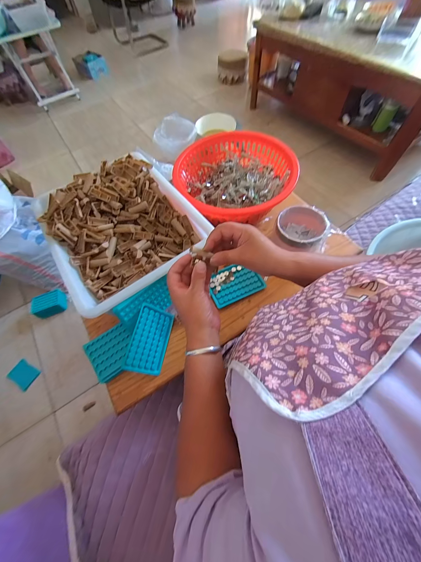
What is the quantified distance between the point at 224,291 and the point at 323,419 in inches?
16.53

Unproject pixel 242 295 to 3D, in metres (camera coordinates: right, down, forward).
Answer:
(0.079, 0.034, 0.544)

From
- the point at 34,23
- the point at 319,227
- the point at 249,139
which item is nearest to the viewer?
the point at 319,227

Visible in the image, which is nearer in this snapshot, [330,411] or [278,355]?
[330,411]

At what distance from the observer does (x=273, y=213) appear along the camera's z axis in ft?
2.14

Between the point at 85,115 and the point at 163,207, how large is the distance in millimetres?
1983

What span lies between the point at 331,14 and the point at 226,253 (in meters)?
2.08

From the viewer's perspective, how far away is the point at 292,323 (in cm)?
23.0

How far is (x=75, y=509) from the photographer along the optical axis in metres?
0.46

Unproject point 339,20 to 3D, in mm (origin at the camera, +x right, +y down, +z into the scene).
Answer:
(809, -1631, 1392)

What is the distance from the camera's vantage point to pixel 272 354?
0.669 feet

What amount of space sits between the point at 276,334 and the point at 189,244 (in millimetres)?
366

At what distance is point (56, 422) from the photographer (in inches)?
35.50

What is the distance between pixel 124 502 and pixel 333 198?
1628 millimetres

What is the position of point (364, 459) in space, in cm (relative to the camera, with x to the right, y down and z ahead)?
(7.6, 8.9, 11.0)

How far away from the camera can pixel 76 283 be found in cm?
46.3

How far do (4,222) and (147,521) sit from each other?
1.13 metres

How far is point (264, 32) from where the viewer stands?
4.638ft

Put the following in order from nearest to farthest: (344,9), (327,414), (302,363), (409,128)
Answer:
1. (327,414)
2. (302,363)
3. (409,128)
4. (344,9)

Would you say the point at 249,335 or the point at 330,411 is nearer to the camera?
the point at 330,411

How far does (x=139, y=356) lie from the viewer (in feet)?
1.47

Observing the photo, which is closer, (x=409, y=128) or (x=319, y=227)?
(x=319, y=227)

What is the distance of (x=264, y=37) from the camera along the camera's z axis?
1437 mm
